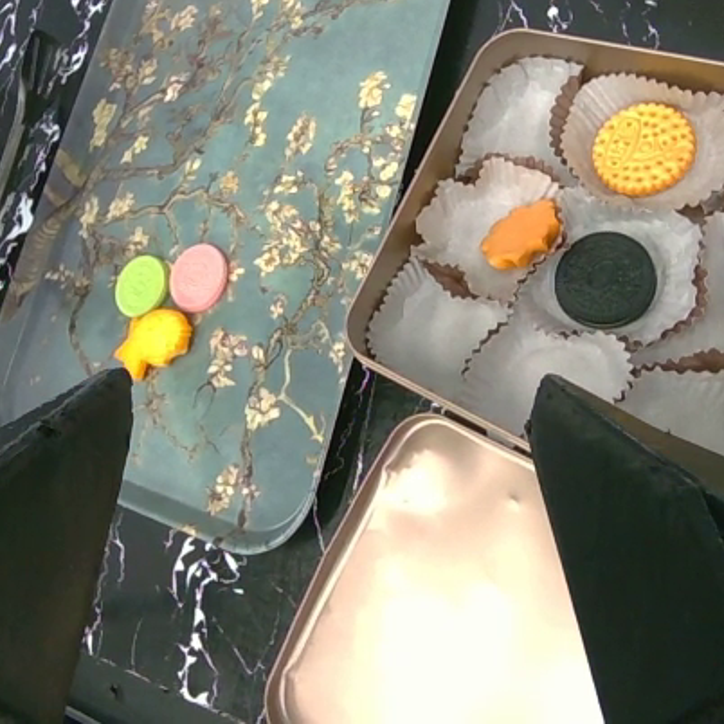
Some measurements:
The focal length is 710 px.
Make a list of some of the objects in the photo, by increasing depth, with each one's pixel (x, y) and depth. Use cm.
- white paper baking cup: [672, 242], 32.1 cm
- white paper baking cup: [503, 379], 33.4 cm
- black sandwich cookie: [604, 280], 33.5 cm
- yellow round cookie: [642, 150], 34.2 cm
- beige rectangular tray: [440, 591], 34.4 cm
- orange fish cracker: [526, 233], 34.5 cm
- white paper baking cup: [420, 332], 35.7 cm
- white paper baking cup: [452, 227], 36.4 cm
- white paper baking cup: [510, 117], 36.9 cm
- pink round candy: [199, 278], 45.8 cm
- green round candy: [143, 283], 47.8 cm

